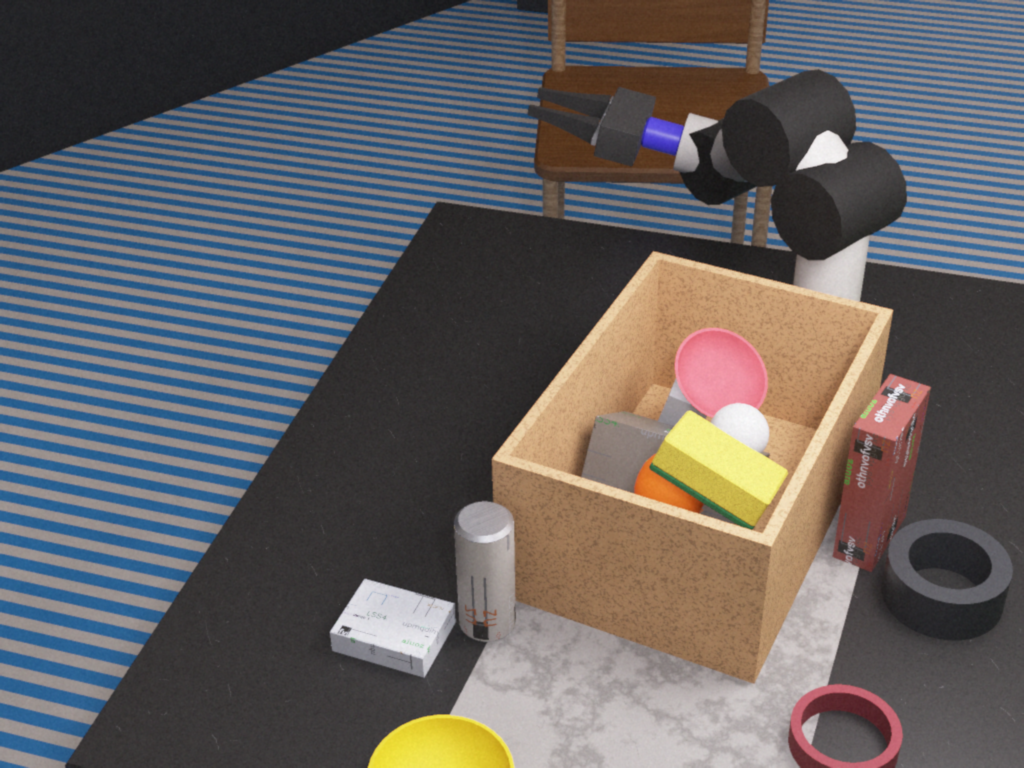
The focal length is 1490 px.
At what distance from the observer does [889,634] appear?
54.47 inches

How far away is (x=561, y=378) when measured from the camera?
4.664 ft

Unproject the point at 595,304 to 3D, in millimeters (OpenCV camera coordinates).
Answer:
(102, -97, 1821)

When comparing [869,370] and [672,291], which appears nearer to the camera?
[869,370]

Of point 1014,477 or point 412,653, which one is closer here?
point 412,653

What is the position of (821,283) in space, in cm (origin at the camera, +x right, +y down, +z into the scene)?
(34.1, -11.1, 164.3)

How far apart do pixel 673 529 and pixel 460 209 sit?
83.9cm

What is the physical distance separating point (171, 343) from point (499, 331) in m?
1.407

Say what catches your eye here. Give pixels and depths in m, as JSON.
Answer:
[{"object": "can", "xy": [485, 571], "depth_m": 1.323}]

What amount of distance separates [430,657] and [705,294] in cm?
49.9

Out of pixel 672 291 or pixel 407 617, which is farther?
pixel 672 291

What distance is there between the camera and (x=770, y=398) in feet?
5.322

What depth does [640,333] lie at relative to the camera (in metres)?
1.594

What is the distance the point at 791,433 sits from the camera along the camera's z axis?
1613mm

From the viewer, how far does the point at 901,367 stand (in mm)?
1709

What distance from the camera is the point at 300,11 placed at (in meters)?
3.963

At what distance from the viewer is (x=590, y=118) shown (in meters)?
1.939

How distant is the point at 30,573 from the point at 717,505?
155.0 cm
